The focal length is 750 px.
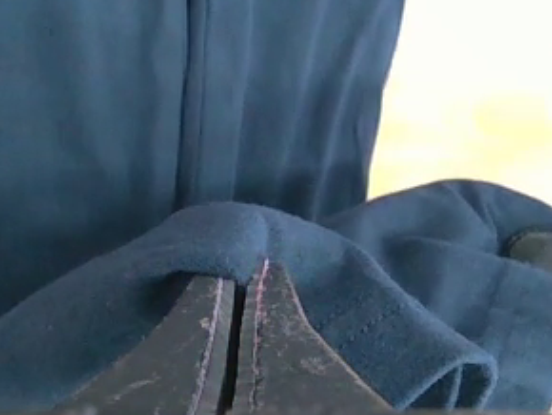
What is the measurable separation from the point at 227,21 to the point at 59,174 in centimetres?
8.6

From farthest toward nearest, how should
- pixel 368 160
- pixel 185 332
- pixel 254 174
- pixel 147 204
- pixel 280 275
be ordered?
pixel 368 160
pixel 254 174
pixel 147 204
pixel 280 275
pixel 185 332

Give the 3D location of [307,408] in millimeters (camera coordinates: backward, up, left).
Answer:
(-77, -21, -3)

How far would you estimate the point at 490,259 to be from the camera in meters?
0.223

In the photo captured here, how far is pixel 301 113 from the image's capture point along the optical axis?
0.313 meters

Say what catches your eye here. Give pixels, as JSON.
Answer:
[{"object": "navy cloth", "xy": [292, 259]}]

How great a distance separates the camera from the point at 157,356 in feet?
0.307

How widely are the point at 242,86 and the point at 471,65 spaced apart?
0.165 metres

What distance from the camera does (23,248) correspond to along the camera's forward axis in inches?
9.25

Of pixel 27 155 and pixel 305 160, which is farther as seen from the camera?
pixel 305 160

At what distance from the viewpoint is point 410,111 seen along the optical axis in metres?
0.369

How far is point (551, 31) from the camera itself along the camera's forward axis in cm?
45.4

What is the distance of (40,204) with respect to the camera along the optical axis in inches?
9.35

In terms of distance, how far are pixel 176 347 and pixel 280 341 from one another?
0.014 metres

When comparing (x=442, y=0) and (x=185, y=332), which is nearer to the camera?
(x=185, y=332)

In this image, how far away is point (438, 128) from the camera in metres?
0.389

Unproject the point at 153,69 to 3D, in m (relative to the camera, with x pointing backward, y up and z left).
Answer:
(-0.257, 0.048, 0.043)
